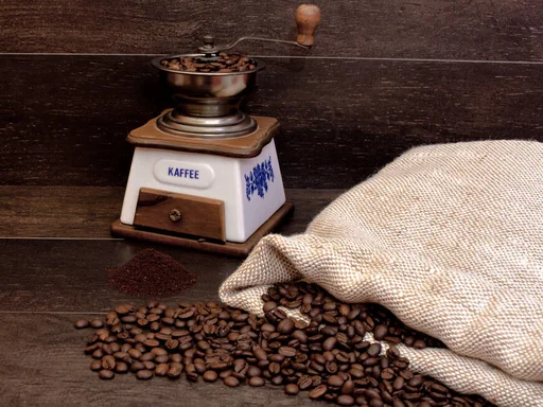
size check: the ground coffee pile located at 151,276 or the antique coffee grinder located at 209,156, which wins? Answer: antique coffee grinder
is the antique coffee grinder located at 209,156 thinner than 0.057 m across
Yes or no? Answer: No
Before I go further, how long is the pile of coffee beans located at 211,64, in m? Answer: 0.076
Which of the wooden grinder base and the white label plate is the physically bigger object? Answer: wooden grinder base
